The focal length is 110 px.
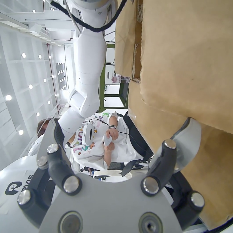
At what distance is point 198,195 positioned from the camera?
66 millimetres

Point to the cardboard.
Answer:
[199, 77]

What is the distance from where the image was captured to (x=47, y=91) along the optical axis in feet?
20.806

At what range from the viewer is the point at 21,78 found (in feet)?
15.075

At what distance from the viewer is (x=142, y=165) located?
0.958 m

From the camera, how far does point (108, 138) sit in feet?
2.600

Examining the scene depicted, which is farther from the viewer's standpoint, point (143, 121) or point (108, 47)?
point (108, 47)

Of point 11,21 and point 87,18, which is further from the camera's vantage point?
point 11,21

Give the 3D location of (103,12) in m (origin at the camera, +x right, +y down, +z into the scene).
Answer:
(-0.023, -0.173, 0.159)

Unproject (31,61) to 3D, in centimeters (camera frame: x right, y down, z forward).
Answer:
(-447.2, -288.5, 510.2)

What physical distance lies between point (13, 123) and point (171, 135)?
611.7cm

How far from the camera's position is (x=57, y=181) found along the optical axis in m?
0.062

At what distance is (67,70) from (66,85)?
40.20 inches

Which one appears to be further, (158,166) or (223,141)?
(223,141)

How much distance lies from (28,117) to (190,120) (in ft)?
21.647

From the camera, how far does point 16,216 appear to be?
0.596 ft

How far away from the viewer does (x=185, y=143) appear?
7.8 cm

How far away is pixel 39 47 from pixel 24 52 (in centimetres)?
135.5
